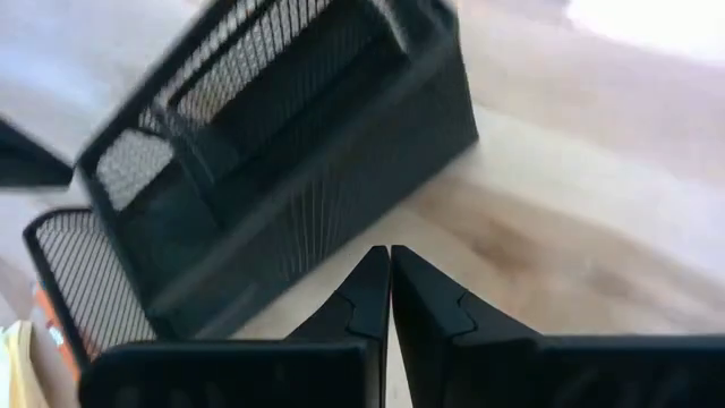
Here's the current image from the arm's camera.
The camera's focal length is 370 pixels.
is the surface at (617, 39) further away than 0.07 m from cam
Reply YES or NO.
YES
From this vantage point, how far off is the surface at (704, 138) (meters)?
0.138 m from the camera.
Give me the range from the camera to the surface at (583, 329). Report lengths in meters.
0.147 m.
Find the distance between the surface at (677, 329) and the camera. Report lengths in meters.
0.137 m from the camera.
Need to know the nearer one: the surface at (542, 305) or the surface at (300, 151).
Closer: the surface at (542, 305)
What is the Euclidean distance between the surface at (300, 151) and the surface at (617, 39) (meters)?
I'd say 0.149 m.
